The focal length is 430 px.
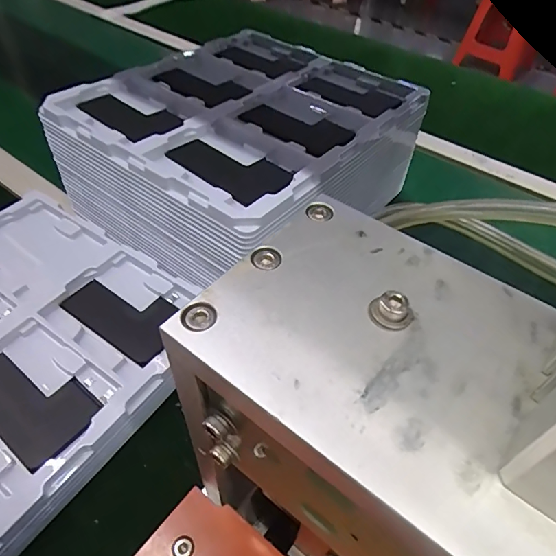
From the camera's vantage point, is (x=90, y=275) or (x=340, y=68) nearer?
(x=90, y=275)

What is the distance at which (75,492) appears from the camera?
1.029 feet

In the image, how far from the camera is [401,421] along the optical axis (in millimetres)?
103

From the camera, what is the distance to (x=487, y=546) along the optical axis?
0.09 metres

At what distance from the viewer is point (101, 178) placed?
1.394ft

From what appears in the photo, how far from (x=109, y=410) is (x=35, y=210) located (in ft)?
0.89

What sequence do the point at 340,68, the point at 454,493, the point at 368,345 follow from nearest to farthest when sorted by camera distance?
the point at 454,493
the point at 368,345
the point at 340,68

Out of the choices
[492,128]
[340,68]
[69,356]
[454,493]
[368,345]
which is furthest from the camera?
[492,128]

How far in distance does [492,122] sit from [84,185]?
0.69 metres

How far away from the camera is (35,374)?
34.8cm

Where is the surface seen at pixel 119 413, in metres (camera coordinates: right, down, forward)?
(-0.118, 0.101, 0.321)

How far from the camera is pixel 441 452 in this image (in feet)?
0.32

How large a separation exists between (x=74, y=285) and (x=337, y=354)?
35.3cm

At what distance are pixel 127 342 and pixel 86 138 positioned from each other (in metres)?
0.19

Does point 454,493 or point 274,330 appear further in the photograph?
point 274,330

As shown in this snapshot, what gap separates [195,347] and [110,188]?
0.36 m

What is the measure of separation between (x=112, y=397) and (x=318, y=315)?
264 mm

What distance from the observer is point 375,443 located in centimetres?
9.9

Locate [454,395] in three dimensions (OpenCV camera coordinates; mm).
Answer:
(44, 29, 108)

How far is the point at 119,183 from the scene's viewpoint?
405 millimetres

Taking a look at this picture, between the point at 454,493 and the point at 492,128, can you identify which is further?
the point at 492,128

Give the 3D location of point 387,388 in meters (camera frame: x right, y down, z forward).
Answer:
(0.027, 0.028, 0.108)

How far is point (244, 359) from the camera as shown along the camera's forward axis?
0.11 m
